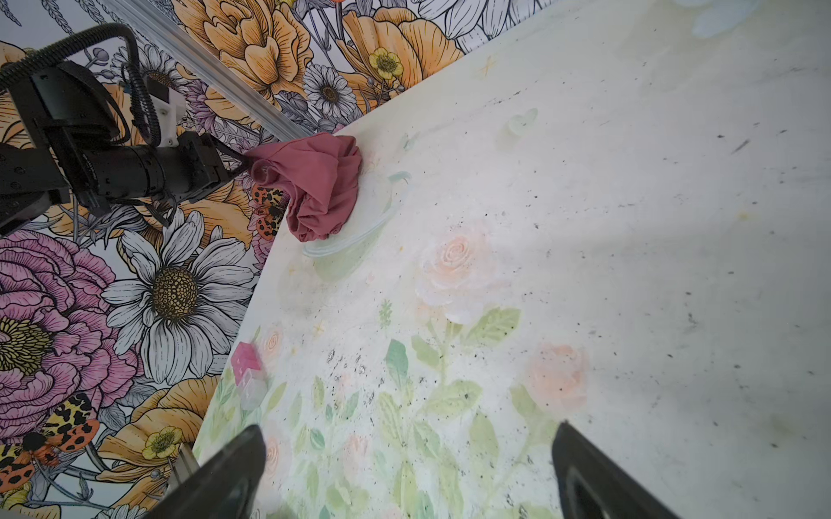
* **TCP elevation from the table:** 16.3 cm.
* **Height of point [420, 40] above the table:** 3.9 cm.
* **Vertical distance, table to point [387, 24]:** 8.5 cm.
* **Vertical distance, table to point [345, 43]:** 10.4 cm.
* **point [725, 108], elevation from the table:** 0.0 cm.
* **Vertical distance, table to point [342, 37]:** 11.4 cm.
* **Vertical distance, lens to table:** 24.5 cm.
